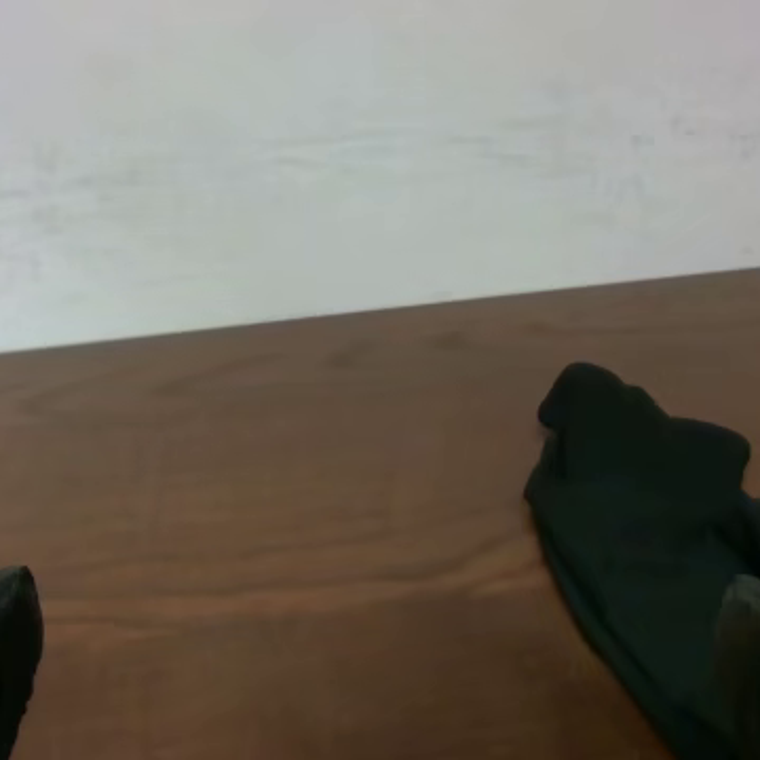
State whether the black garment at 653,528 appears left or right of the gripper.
Right.
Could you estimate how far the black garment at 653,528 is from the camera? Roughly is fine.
Around 307 millimeters.
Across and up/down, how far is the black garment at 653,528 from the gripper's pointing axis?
Right 123 millimeters, then down 118 millimeters.
